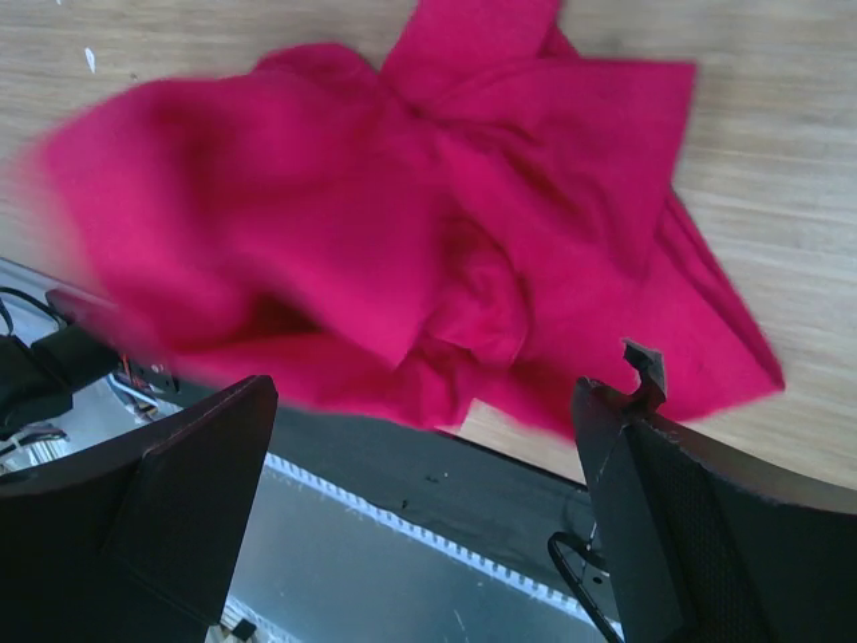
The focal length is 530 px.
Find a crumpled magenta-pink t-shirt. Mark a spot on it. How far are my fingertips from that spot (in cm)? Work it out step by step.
Where the fingertips would meet: at (420, 384), depth ≈ 14.9 cm
Crumpled magenta-pink t-shirt: at (429, 241), depth ≈ 25.5 cm
Ahead = object depth - fingertip depth = 25.5 - 14.9 = 10.6 cm
Right of the fingertips ≈ 0.2 cm
Down from the fingertips ≈ -5.6 cm
Distance = √(ahead² + right² + down²) = √(10.6² + 0.2² + (-5.6)²) = 12.0 cm
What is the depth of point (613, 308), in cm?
25.3
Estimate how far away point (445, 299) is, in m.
0.263
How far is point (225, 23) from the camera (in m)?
0.302
